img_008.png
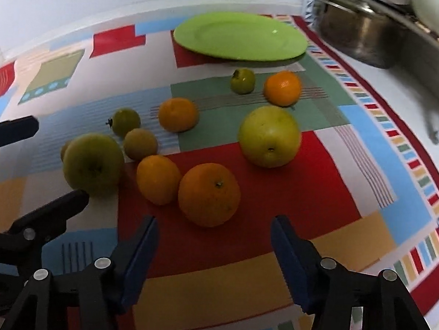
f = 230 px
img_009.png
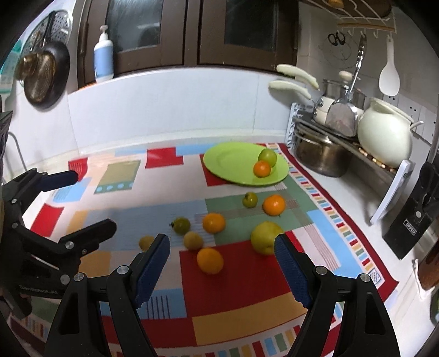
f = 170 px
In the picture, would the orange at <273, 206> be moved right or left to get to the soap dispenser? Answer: left
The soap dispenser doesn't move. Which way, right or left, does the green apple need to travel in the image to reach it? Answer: left
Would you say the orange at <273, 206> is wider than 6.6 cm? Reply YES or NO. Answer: NO
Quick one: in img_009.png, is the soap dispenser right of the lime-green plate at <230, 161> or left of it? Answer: left
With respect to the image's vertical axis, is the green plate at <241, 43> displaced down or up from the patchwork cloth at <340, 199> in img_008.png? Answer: up
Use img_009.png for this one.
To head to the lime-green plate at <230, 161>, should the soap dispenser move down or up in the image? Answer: down
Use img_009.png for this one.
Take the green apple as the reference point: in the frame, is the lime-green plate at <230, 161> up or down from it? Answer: up
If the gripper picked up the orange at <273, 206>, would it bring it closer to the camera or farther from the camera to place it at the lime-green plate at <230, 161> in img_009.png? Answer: farther
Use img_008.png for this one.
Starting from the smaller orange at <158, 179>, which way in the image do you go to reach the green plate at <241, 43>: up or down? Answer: up
